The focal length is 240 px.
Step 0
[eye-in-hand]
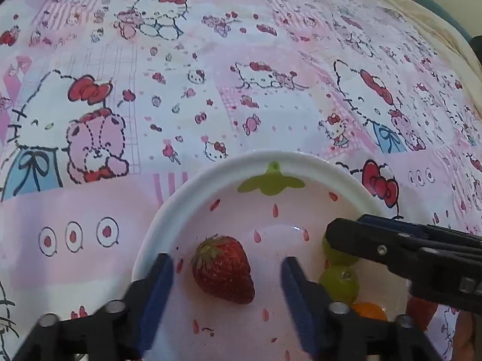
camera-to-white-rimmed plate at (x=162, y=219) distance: 12.9 cm
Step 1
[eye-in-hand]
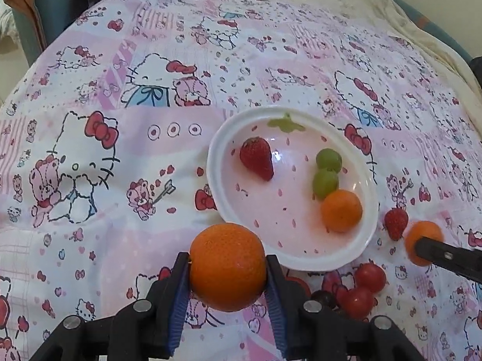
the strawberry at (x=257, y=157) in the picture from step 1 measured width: 3.2 cm
